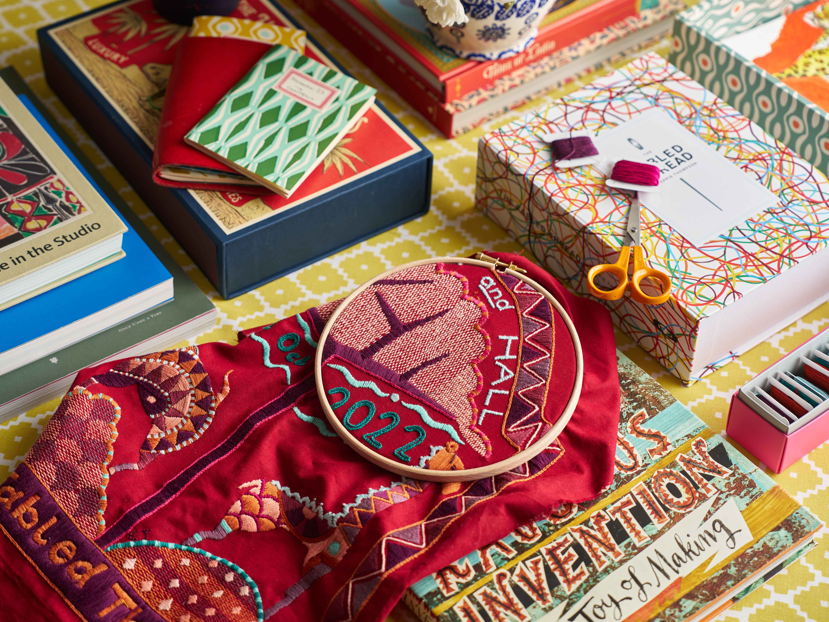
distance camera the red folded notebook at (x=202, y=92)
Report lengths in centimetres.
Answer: Around 124.0 cm.
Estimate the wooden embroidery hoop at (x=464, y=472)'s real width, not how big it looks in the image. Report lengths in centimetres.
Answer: The wooden embroidery hoop at (x=464, y=472): about 19.8 cm.
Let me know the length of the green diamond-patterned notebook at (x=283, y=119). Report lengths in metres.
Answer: It's about 0.152 m long.
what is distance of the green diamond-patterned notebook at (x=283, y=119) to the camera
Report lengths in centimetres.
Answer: Depth: 122.8 cm.
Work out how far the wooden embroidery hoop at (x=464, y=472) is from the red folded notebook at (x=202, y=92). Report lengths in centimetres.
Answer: ~42.8 cm
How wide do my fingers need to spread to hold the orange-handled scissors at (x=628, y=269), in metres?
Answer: My estimate is 0.063 m.
